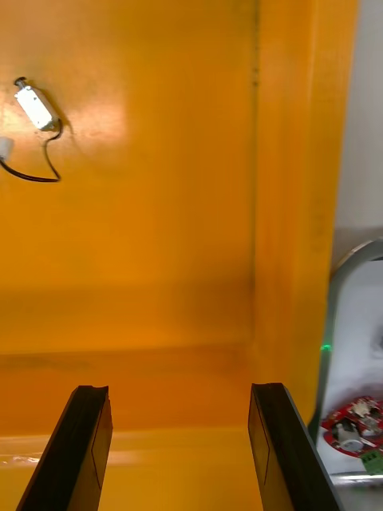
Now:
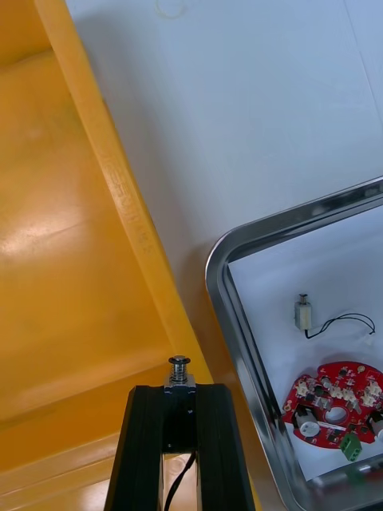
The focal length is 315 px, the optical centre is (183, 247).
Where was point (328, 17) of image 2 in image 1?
out of view
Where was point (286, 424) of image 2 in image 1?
[320, 428]
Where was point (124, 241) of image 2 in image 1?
[234, 197]
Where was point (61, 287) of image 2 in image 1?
[134, 229]
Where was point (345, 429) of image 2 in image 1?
[375, 446]
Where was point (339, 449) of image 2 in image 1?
[358, 458]
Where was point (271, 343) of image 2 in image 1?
[346, 355]
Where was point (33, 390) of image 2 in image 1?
[62, 333]
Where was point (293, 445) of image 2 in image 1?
[316, 444]
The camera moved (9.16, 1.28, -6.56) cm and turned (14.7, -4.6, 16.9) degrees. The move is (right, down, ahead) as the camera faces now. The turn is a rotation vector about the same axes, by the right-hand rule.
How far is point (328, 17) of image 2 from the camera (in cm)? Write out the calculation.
Match in image 1: out of view, so can't triangulate
Depth by eye ≈ 23.5 cm
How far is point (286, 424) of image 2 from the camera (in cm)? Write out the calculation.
Match in image 1: (320, 428)
Lens distortion: small
Without the rotation = (320, 428) rotated by (-14.7, 4.6, -16.9) degrees = (456, 500)
Parallax in x = 456 - 286 = 170 px
Pixels from centre = 456 - 183 = 273 px
Depth = (focal length * move right - pixels from centre * move ahead) / parallax = (315 * 9.16 - 273 * (-6.56)) / 170 = (2885.4 - (-1790.88)) / 170 = 4676.28 / 170 = 27.5 cm
